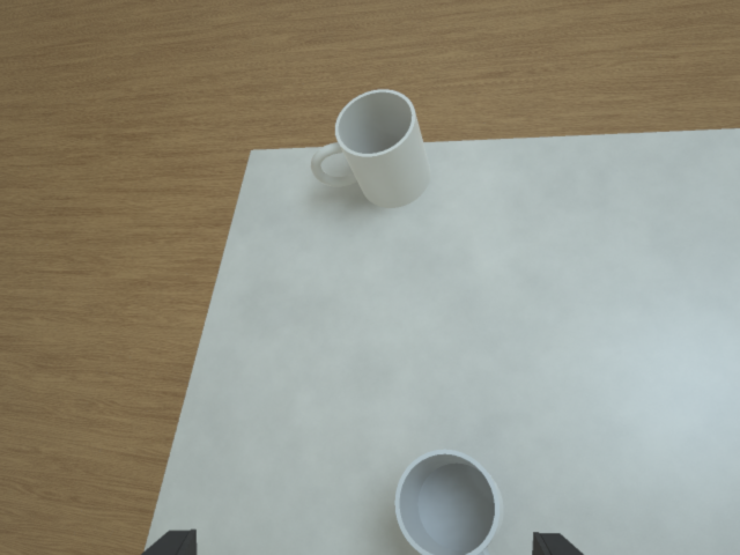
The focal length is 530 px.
Operator: Is the mug at 449,504 leftward or rightward of the gripper?
Robot: right
Operator: If I want the fingers aimed exactly at point 606,258, how do I shift them without going forward in cm? Leave out the unit. Use signs: + is left and down.
Robot: (-20.7, -3.9)
Operator: How far must I push the gripper forward so the fingertips line up with the mug at 449,504 in cm? Leave out the unit.
Robot: 25.3
Operator: need to line up on point 590,252, how much each way
I need it in cm. Leave out the unit. Count left and down as positive.
Robot: (-19.6, -4.3)
Operator: From the tips of the fingers, how far is it to point 231,494 in cm? Leave out the unit.
Robot: 36.4
